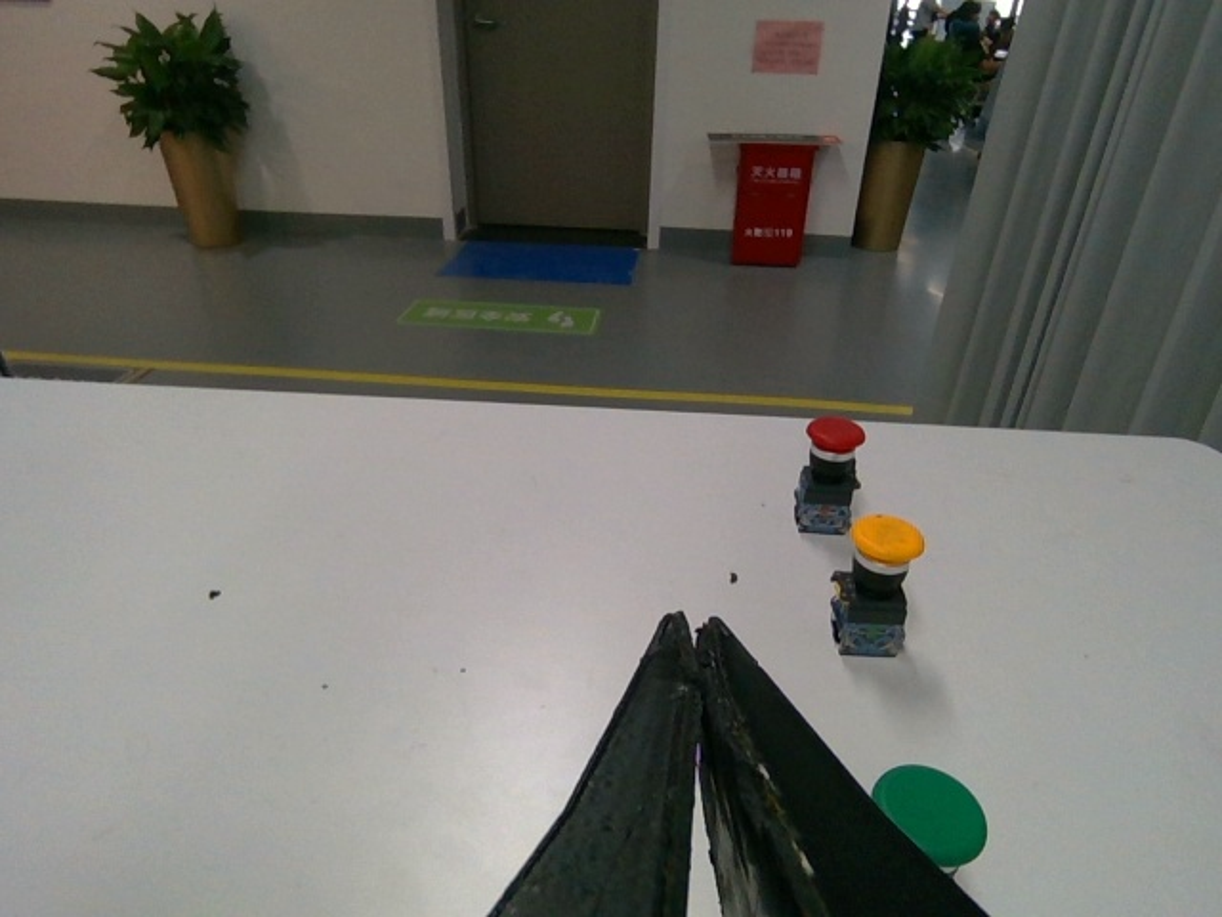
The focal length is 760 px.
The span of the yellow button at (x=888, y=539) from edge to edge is 3 cm.
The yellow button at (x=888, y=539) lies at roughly 39 cm from the camera.
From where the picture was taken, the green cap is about 25 cm away.
